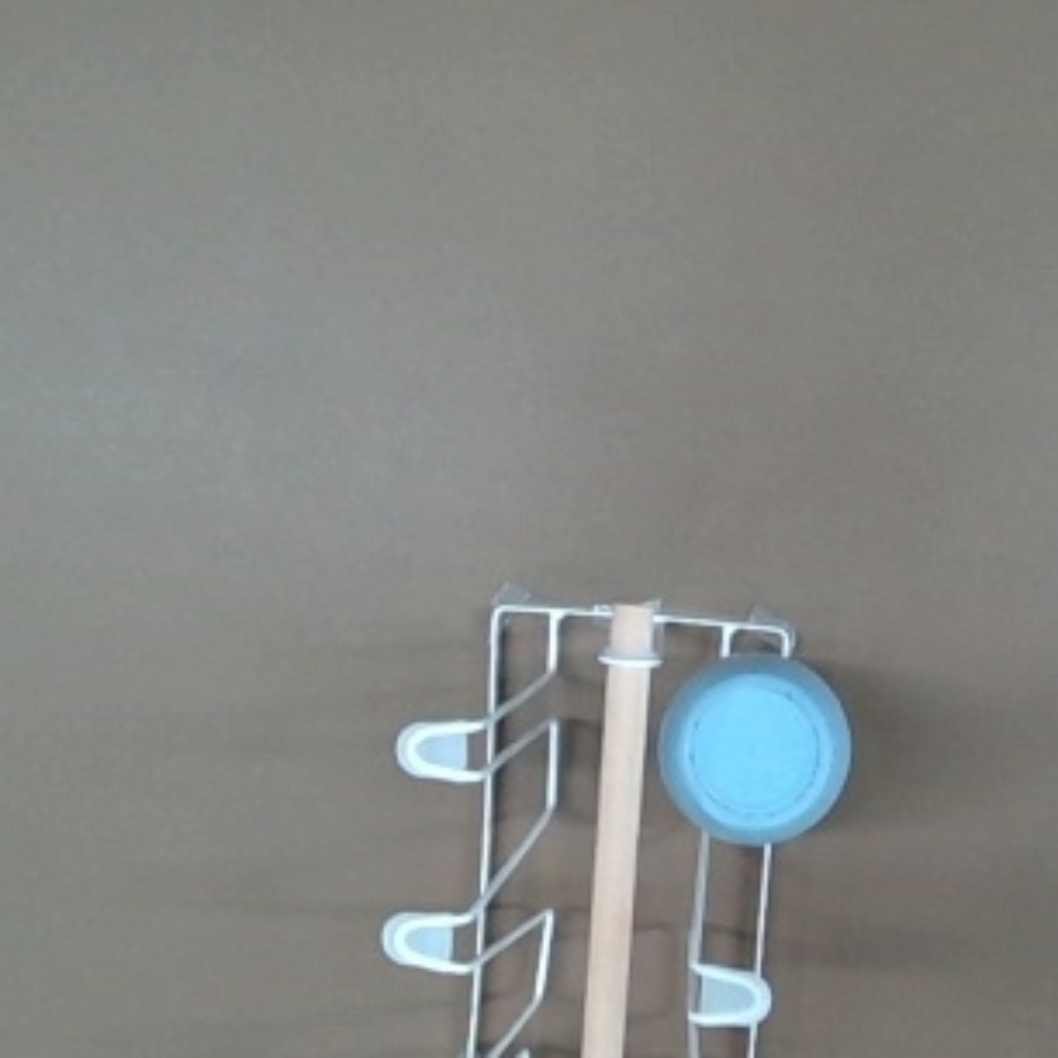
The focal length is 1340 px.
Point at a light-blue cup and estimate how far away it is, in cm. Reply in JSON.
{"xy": [755, 741], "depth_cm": 45.4}
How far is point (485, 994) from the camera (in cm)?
62.9
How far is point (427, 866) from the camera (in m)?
0.623
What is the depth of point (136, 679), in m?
0.612
